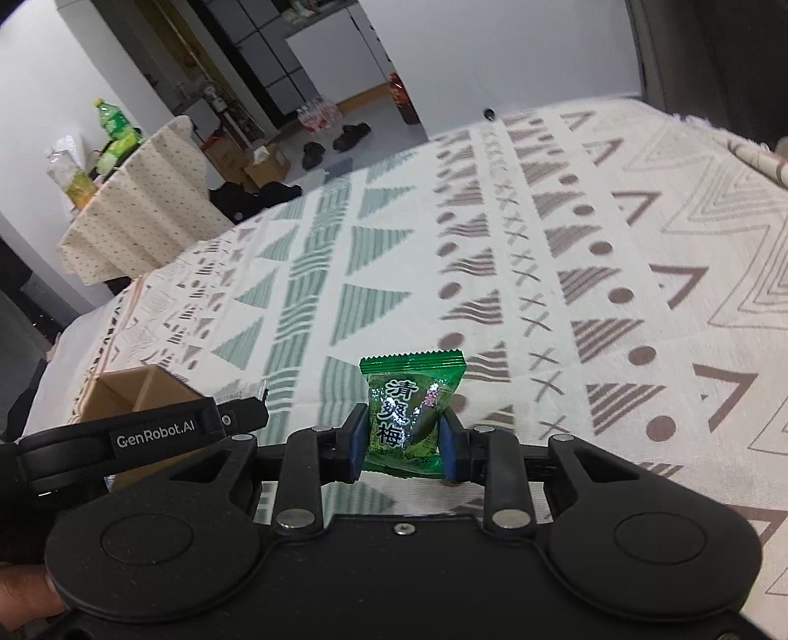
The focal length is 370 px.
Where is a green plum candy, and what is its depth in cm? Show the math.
Position in the image: (408, 419)
Edge pixels: (412, 353), (416, 476)
Size in the image = √((416 - 412)² + (476 - 353)²) = 123 px
Real size ≈ 4.6 cm
Distance from the camera = focal length · real size / size in the image = 370 · 4.6 / 123 = 13.8 cm
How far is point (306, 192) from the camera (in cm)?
166.5
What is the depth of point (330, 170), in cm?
169.8
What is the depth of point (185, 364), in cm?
40.6
